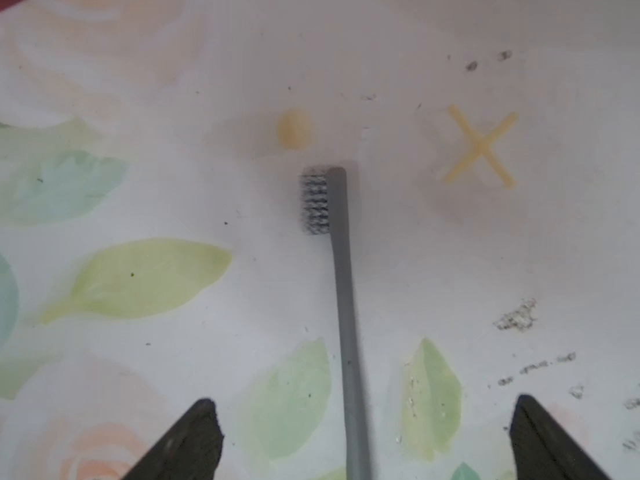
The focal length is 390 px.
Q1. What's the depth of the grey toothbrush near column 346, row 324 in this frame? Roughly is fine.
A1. 14 centimetres

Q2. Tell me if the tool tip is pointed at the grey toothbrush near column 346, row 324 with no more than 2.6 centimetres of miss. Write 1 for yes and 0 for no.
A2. 1

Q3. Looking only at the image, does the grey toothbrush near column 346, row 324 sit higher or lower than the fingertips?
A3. higher

